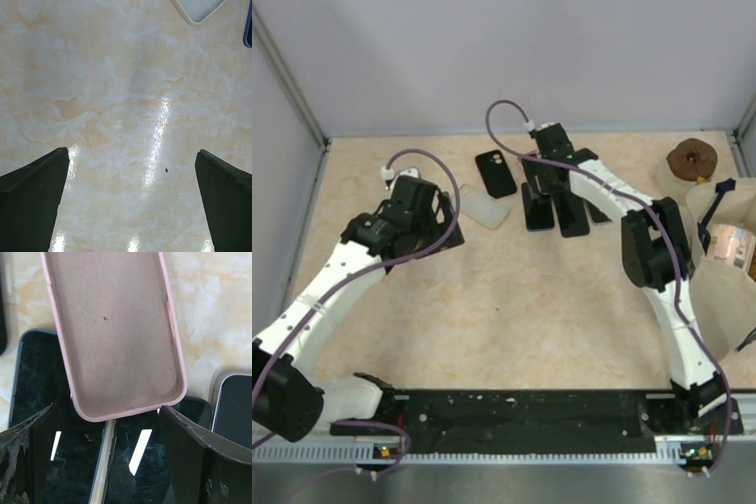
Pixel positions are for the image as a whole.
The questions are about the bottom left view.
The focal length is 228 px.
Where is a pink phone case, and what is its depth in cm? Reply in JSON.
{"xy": [117, 330], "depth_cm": 16.5}
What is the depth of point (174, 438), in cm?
11.4
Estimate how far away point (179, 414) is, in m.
0.126
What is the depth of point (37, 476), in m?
0.107
